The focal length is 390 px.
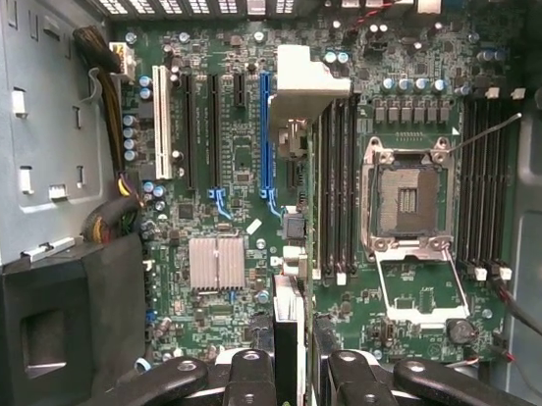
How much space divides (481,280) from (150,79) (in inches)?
12.63

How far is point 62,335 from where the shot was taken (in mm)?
196

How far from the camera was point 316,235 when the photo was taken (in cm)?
31.7

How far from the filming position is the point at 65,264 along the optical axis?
0.196 meters

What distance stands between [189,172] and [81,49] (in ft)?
0.368

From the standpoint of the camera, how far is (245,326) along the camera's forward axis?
0.330 meters

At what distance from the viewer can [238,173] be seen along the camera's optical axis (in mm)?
316

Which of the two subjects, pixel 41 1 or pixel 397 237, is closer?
pixel 41 1

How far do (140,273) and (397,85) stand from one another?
0.816ft

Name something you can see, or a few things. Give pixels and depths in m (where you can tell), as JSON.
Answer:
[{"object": "motherboard", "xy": [210, 181], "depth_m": 0.315}, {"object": "gpu", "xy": [287, 332]}]

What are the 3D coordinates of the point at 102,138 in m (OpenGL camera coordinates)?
(-0.128, 0.049, -0.293)

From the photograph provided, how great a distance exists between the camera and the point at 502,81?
1.024 feet

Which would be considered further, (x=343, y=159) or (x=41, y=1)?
(x=343, y=159)

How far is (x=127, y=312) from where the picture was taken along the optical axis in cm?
26.2

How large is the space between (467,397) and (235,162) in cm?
25.2

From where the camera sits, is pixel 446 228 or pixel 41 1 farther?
pixel 446 228

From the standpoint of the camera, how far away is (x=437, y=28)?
307 mm

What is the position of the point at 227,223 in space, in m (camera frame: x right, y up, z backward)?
(-0.036, -0.017, -0.319)
